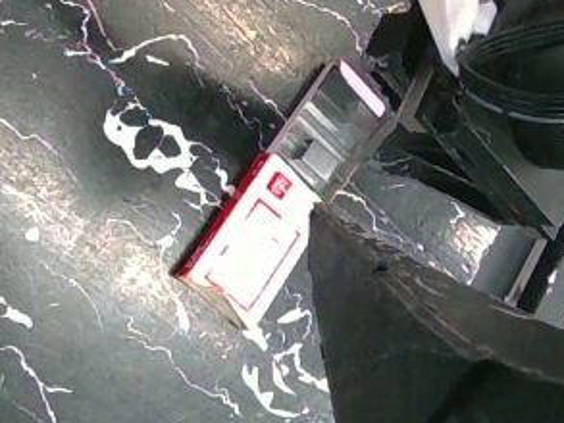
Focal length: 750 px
- the spot at pixel [399, 58] depth from viewpoint (m): 0.235
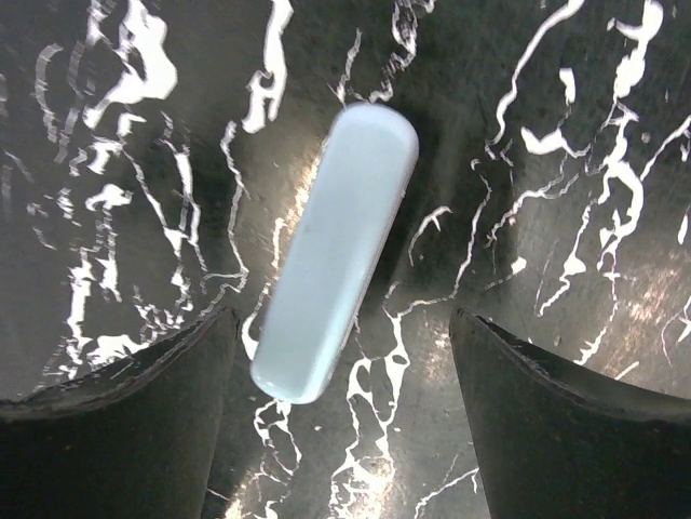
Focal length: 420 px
- the spot at pixel [213, 423] depth from viewpoint (m): 0.122
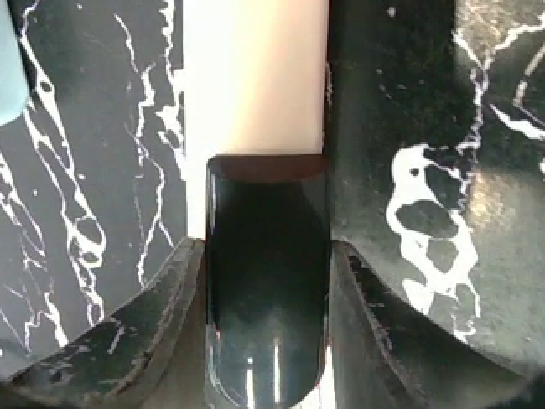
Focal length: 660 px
- the spot at pixel [136, 185] depth from viewpoint (m): 0.246
